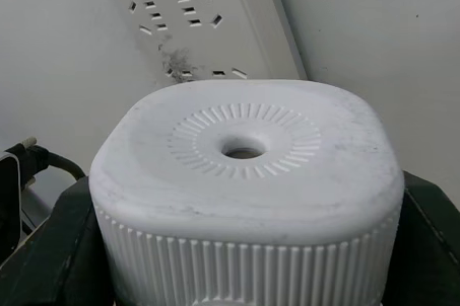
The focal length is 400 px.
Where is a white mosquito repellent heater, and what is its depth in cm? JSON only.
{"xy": [247, 197], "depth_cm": 6.2}
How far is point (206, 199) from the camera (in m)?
0.061
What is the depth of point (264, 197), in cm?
6.2
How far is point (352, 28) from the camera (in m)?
0.190
